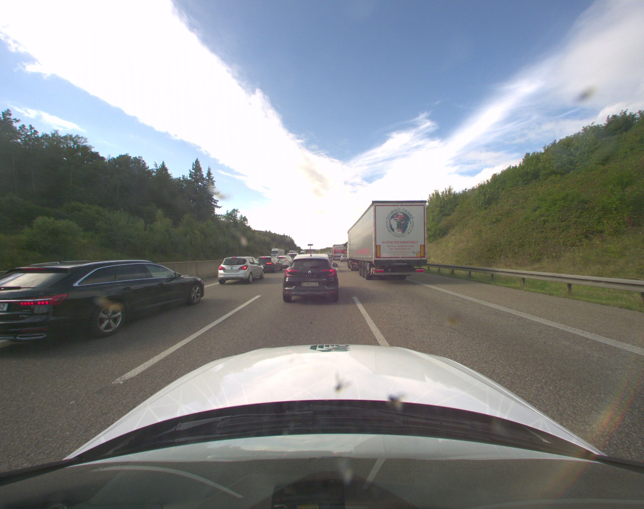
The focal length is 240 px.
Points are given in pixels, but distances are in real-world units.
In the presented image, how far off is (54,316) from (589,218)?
21491 millimetres

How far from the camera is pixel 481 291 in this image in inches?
369

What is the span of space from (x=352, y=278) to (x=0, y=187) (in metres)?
71.6

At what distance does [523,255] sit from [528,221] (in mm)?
3586

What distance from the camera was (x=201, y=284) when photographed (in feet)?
25.8

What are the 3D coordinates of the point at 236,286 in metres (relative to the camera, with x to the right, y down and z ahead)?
(-4.51, 1.65, 12.00)

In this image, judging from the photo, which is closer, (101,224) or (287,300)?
(287,300)

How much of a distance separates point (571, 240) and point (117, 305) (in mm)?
19964

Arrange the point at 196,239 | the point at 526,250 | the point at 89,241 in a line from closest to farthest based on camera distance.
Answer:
the point at 526,250 < the point at 89,241 < the point at 196,239

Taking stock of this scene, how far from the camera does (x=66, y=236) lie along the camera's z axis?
90.7 feet

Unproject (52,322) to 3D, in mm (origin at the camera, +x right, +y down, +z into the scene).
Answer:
(-4252, 1066, 3736)

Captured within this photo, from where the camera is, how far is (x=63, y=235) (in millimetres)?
27347

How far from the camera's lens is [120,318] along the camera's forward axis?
4.88 metres

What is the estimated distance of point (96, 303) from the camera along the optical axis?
4401 mm

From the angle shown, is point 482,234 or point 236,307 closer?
point 236,307

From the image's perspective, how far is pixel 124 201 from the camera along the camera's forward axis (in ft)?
219

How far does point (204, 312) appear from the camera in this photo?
6.55 metres

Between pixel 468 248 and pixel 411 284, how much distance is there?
16.4m

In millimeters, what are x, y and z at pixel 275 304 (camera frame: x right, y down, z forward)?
(-1583, 1565, 7497)

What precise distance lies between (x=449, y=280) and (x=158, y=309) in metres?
13.2

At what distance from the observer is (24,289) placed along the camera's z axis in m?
3.66

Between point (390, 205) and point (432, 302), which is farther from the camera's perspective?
point (390, 205)

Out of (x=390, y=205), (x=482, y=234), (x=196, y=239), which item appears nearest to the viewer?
(x=390, y=205)
